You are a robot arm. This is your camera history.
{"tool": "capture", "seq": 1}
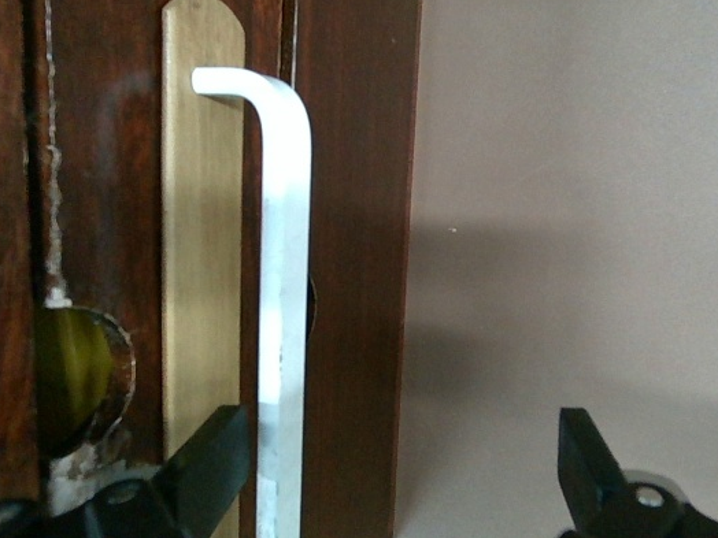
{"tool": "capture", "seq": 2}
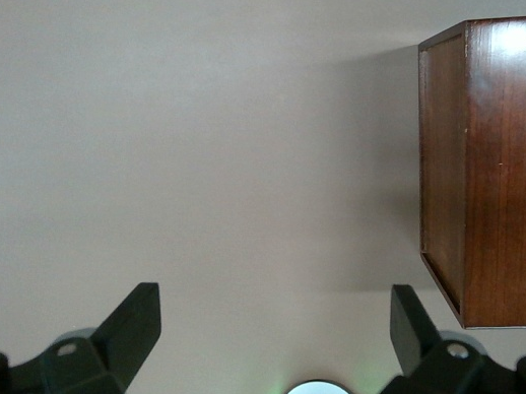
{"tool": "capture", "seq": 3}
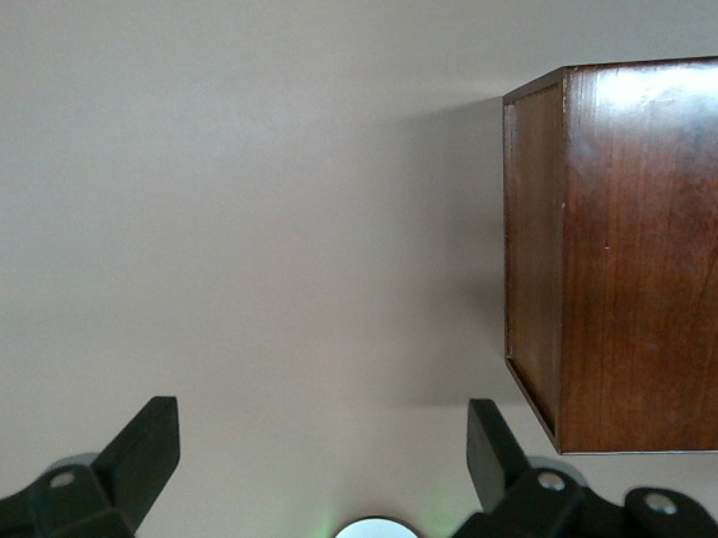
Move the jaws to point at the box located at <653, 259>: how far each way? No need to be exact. Jog 26 cm to the right and 2 cm up.
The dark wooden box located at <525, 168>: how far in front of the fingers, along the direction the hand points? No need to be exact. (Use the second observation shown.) That'd be 26 cm.
